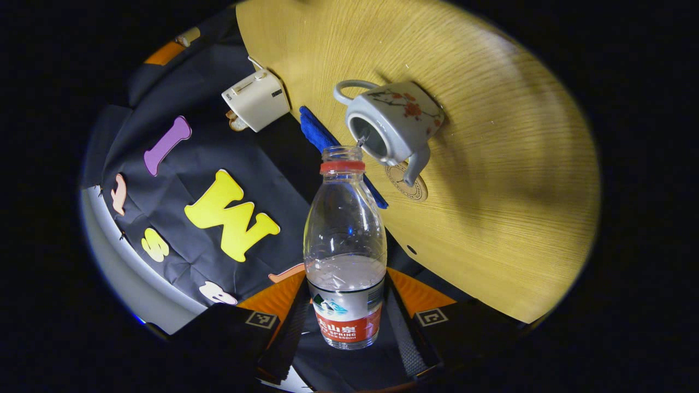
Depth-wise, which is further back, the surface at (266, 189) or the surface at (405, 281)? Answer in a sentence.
Of the pair the surface at (266, 189) and the surface at (405, 281), the one farther out is the surface at (266, 189).
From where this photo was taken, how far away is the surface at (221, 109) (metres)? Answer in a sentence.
The surface at (221, 109) appears at a camera distance of 0.440m.
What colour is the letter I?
Purple
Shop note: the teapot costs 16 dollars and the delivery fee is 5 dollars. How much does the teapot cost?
16 dollars
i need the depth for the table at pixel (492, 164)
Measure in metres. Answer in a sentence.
From the look of it, the table at pixel (492, 164) is 0.129m from the camera.
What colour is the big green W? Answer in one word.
Yellow
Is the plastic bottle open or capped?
The plastic bottle is open.
